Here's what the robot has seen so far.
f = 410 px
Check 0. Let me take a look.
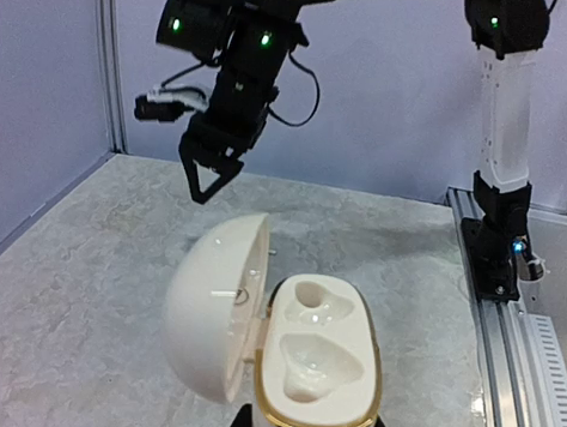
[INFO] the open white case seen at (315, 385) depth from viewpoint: 7 centimeters
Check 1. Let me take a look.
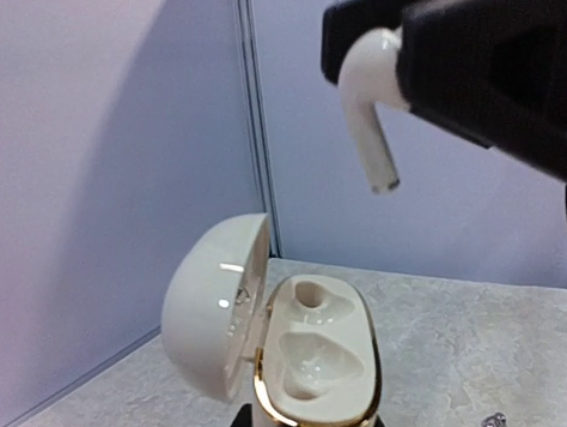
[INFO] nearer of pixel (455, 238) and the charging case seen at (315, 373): the charging case seen at (315, 373)
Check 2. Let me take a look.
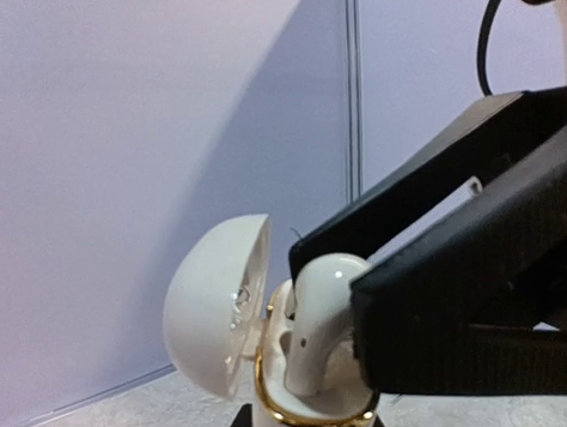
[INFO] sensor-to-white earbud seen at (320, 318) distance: 6 centimeters
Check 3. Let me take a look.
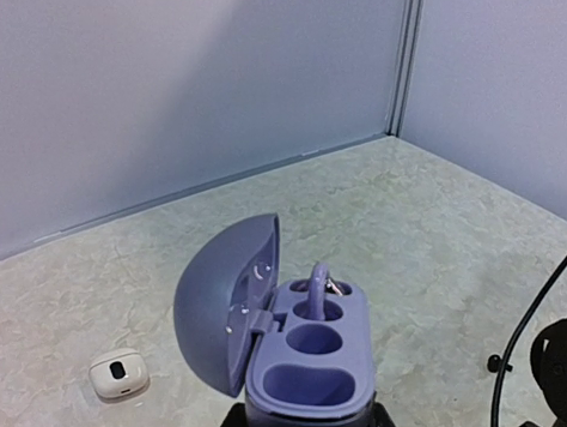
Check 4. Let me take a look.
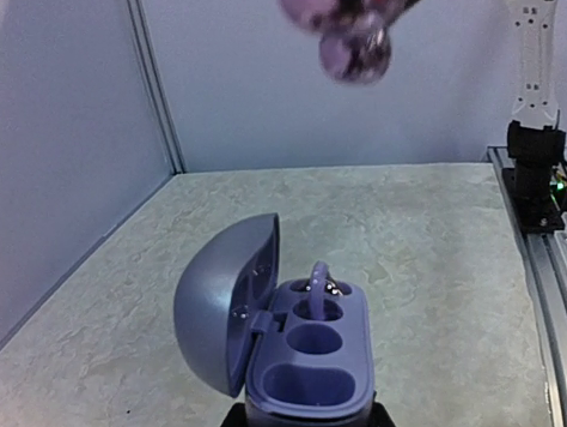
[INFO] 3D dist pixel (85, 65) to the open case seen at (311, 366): 82 centimeters
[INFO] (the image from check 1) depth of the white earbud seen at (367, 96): 7 centimeters
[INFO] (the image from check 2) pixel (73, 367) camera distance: 57 centimeters
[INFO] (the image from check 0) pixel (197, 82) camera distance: 77 centimeters
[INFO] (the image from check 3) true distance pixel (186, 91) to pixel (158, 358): 39 centimeters
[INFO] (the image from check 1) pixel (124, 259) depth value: 68 centimeters
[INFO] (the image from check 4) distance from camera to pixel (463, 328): 40 centimeters
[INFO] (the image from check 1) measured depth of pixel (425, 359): 53 centimeters
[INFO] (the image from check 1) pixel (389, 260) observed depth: 89 centimeters
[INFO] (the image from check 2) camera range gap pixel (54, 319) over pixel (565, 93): 46 centimeters
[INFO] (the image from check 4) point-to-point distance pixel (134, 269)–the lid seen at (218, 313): 60 centimeters
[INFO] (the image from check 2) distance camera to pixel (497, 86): 73 centimeters
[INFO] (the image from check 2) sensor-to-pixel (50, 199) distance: 53 centimeters
